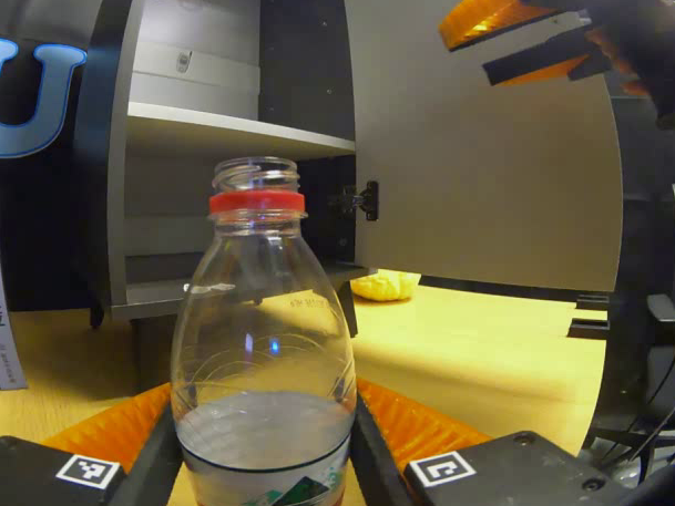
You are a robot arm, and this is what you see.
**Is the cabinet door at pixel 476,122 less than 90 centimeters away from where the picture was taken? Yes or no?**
Yes.

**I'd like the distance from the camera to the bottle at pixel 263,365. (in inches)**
~3.5 inches.

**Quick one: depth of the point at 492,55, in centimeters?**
~34.8 centimeters.

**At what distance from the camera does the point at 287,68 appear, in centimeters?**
~60.9 centimeters.

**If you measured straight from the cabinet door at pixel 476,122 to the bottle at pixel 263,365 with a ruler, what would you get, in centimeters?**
~41.4 centimeters.

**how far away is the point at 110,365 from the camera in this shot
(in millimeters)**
~382 millimeters.

